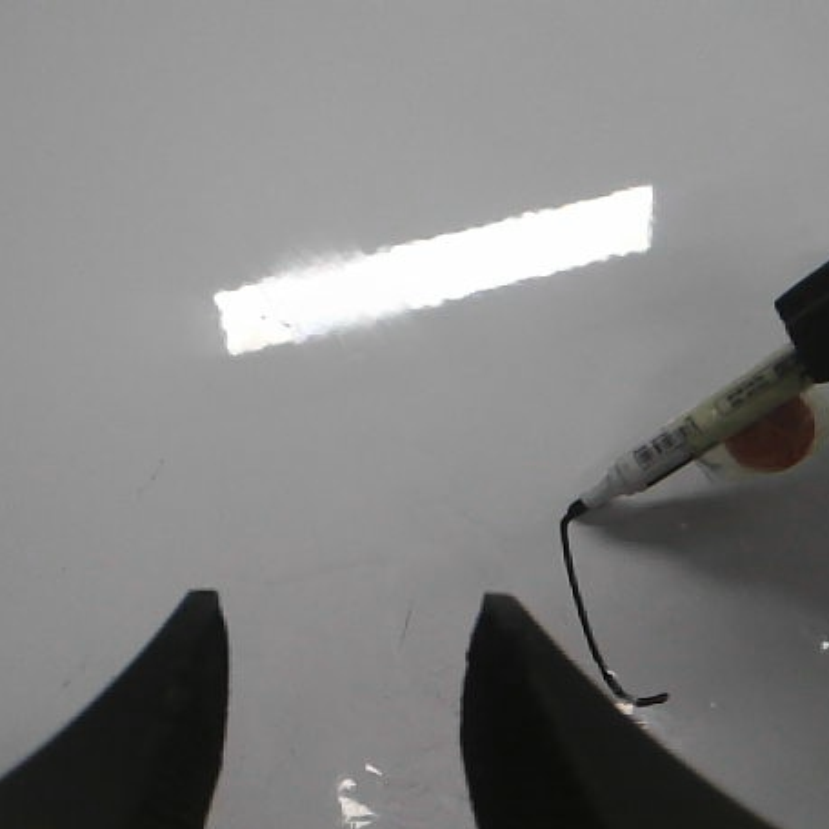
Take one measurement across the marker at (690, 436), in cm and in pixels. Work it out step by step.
Real span ~ 9.0 cm
Edge pixels: (581, 508), (800, 364)
Span in the image = sqrt((800 - 581)**2 + (508 - 364)**2) = 262 px
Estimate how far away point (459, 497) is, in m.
0.326
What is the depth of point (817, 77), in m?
0.411
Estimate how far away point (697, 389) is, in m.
0.348
